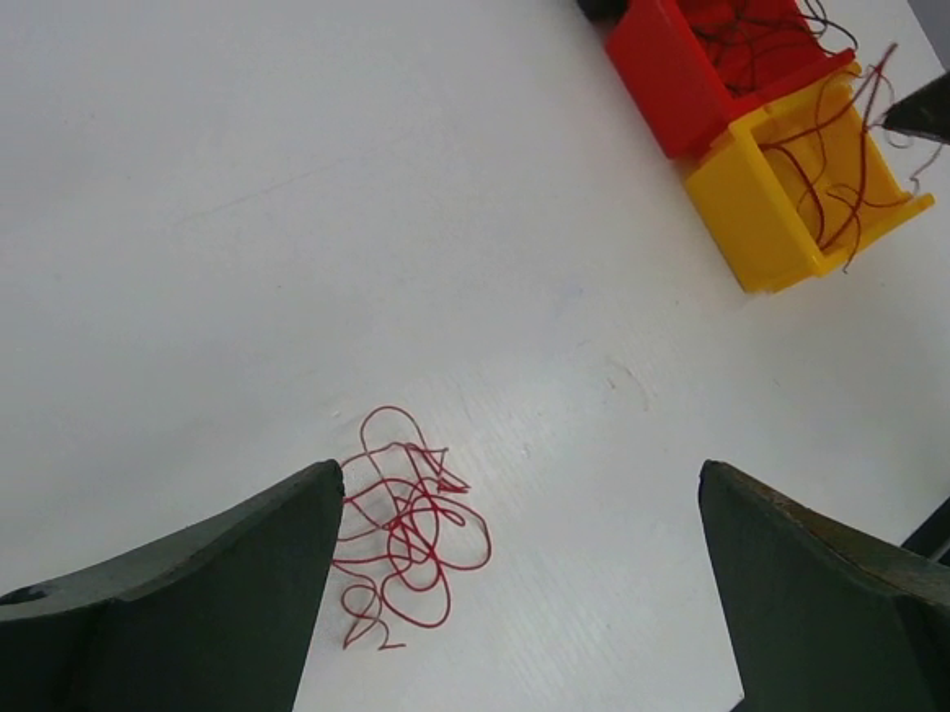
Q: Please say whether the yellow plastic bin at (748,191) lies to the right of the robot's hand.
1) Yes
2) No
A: 1) Yes
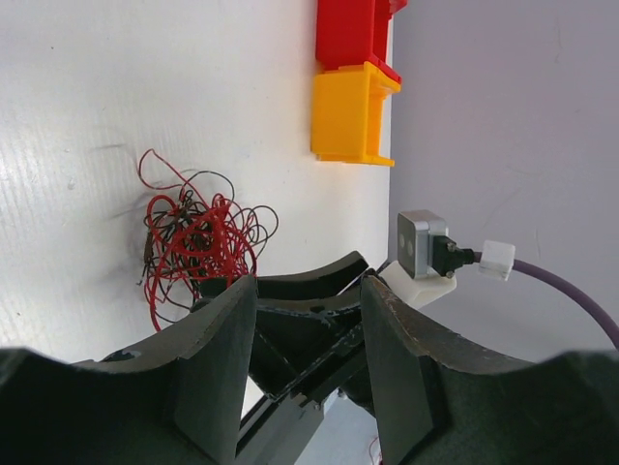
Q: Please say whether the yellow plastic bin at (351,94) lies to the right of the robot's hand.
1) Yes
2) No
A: 1) Yes
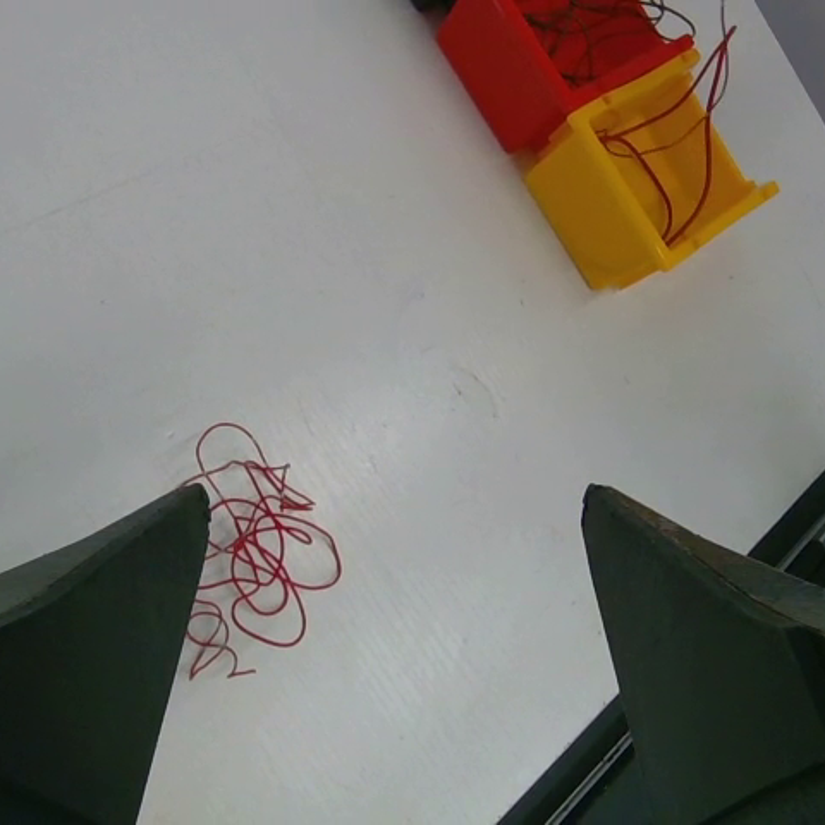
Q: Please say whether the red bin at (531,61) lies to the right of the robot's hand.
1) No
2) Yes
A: 2) Yes
